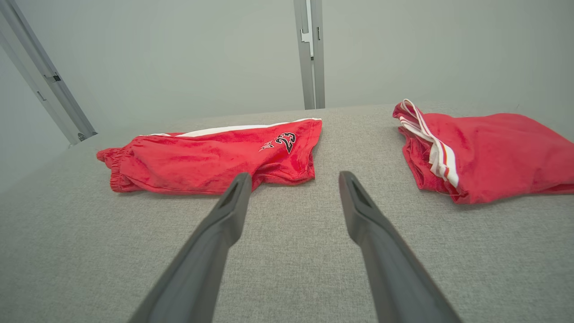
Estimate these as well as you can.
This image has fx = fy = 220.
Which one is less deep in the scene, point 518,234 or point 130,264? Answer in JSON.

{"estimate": "point 518,234"}

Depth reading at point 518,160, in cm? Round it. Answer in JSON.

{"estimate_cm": 23}

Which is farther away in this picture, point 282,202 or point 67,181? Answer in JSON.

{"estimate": "point 67,181"}

